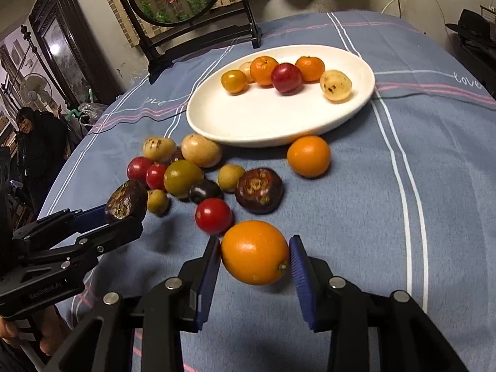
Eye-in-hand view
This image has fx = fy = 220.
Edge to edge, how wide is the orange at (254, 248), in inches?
About 1.4 in
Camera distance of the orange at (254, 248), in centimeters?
About 10.2 cm
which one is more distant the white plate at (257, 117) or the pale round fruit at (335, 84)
The white plate
